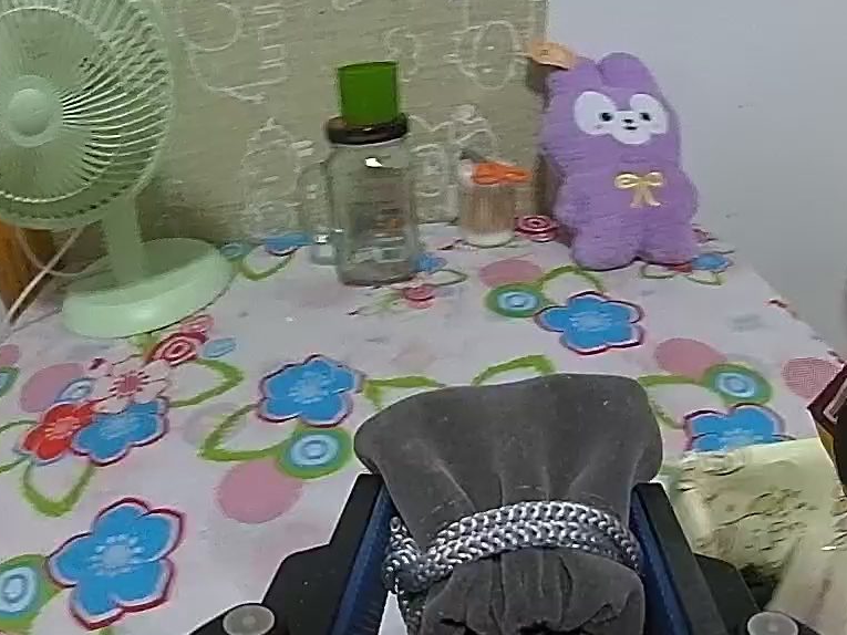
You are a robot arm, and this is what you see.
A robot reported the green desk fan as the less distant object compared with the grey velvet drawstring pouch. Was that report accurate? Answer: no
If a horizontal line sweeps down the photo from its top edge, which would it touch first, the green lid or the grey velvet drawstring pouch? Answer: the green lid
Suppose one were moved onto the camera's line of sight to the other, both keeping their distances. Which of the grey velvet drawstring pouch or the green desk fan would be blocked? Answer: the green desk fan
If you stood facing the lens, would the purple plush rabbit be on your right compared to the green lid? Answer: no
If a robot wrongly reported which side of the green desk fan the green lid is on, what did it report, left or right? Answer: left
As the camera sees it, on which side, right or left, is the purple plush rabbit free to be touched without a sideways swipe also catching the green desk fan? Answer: right
